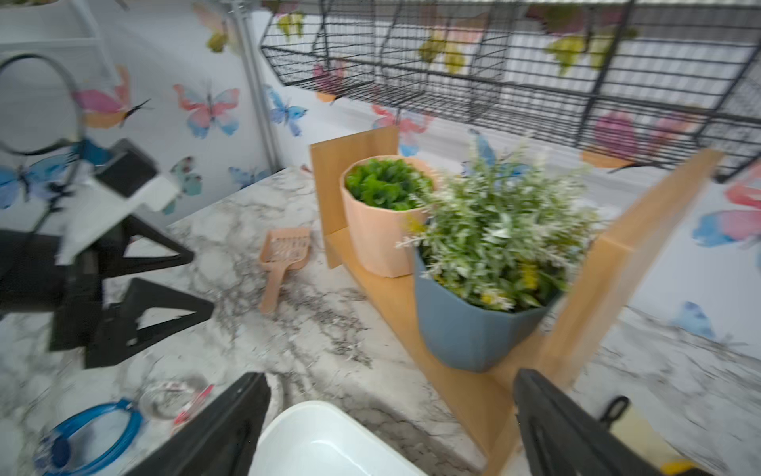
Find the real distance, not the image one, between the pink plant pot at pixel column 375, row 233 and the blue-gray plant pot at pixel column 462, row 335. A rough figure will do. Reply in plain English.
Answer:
Estimated: 14 centimetres.
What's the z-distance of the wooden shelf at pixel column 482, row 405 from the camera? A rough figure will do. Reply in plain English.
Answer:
It's about 27 centimetres away.
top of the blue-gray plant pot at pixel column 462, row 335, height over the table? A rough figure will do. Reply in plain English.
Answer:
Its top is 19 centimetres up.
